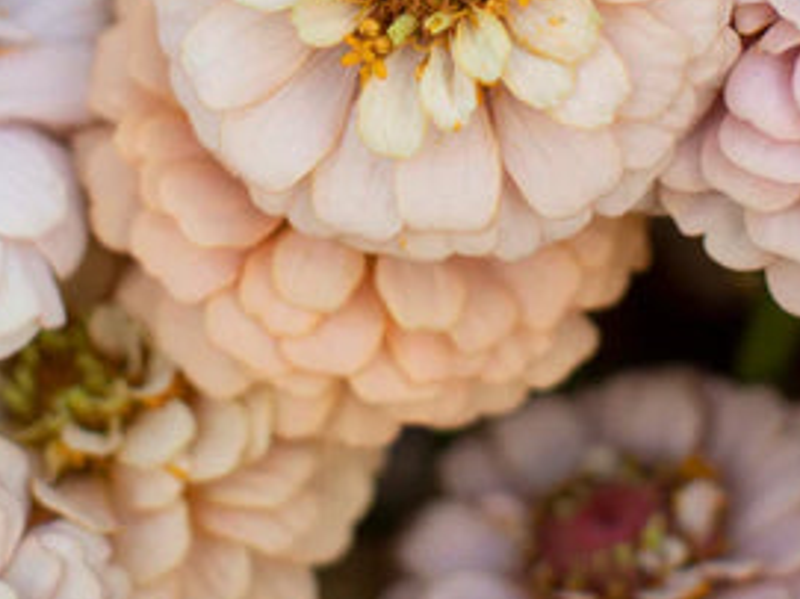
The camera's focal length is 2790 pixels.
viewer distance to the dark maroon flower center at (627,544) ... 11.0 in.
